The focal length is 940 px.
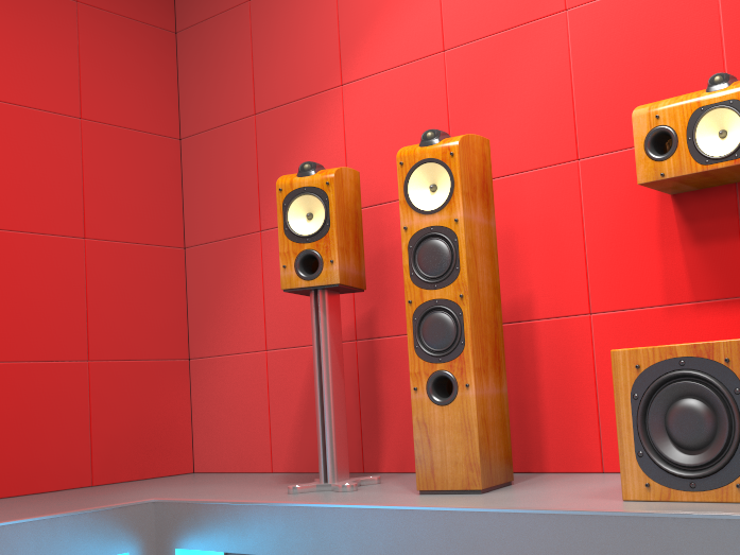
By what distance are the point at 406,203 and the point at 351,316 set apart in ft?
3.17

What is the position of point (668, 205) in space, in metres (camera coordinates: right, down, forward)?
(0.90, -0.22, 2.79)

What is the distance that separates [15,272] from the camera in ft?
12.1

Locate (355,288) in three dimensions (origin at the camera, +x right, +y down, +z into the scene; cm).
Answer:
(-5, 4, 309)

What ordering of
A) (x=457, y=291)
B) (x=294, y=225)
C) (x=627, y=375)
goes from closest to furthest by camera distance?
(x=627, y=375)
(x=457, y=291)
(x=294, y=225)

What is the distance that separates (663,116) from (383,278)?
129cm

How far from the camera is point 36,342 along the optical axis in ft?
12.2

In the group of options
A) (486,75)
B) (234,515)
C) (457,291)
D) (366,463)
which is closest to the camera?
(457,291)

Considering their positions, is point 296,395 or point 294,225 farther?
point 296,395

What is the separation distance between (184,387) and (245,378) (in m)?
0.37

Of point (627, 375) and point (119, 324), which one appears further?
point (119, 324)

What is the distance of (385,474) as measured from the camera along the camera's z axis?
11.1 ft

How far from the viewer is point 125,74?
419cm

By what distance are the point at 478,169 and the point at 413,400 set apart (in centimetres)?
70

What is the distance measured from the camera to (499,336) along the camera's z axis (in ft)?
9.06

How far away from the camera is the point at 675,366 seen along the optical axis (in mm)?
2113

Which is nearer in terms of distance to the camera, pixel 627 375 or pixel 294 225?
pixel 627 375

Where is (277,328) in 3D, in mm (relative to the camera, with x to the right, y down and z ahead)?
(-376, 209, 3880)

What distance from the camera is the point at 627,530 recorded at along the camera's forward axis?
1.98 meters

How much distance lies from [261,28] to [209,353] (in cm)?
141

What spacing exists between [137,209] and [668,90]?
7.65 feet

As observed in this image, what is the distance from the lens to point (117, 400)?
12.9 ft

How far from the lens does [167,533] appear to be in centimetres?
301
